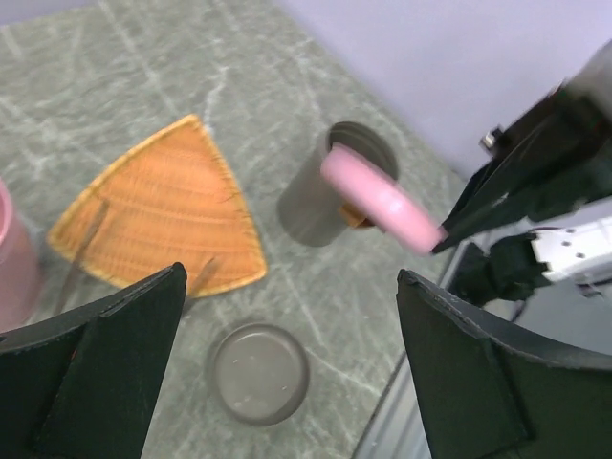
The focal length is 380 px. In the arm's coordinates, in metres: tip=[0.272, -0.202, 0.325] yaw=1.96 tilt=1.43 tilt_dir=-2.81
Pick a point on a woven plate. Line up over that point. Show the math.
Woven plate: pixel (177, 206)
Where the gripper would land: (181, 384)
Offset right in the image ≈ -0.045 m
Offset up in the image ≈ 0.207 m
Image right, in the arm's axes = (cos(yaw), sin(yaw)) = (cos(1.96), sin(1.96)) = (-0.379, 0.925)
Image up, in the arm's axes = (-sin(yaw), cos(yaw)) = (-0.925, -0.379)
Move = offset right × image right + offset up × image up = -0.045 × (-0.379, 0.925) + 0.207 × (-0.925, -0.379) = (-0.174, -0.120) m
New position = tip + move = (0.272, -0.202) + (-0.174, -0.120) = (0.098, -0.322) m
Length of the move = √((-0.174)² + (-0.120)²) = 0.211 m
Lined up before the move (within 0.02 m)? 0.211 ≥ 0.02, so no
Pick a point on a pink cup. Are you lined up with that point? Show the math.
Pink cup: pixel (20, 272)
Where the gripper would land: (181, 384)
Offset right in the image ≈ -0.155 m
Offset up in the image ≈ 0.063 m
Image right, in the arm's axes = (cos(yaw), sin(yaw)) = (cos(1.96), sin(1.96)) = (-0.379, 0.925)
Image up, in the arm's axes = (-sin(yaw), cos(yaw)) = (-0.925, -0.379)
Move = offset right × image right + offset up × image up = -0.155 × (-0.379, 0.925) + 0.063 × (-0.925, -0.379) = (0.000, -0.167) m
New position = tip + move = (0.272, -0.202) + (0.000, -0.167) = (0.272, -0.369) m
Length of the move = √(0.000² + (-0.167)²) = 0.167 m
Lined up (within 0.02 m)? 0.167 ≥ 0.02, so no
